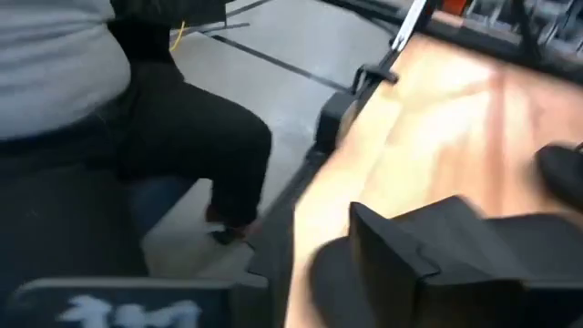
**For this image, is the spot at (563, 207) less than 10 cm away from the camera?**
no

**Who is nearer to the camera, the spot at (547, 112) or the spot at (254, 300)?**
spot at (254, 300)

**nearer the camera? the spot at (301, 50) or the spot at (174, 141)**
spot at (174, 141)

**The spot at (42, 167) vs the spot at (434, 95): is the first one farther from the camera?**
no

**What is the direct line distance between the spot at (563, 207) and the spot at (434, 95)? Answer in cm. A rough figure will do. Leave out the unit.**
21

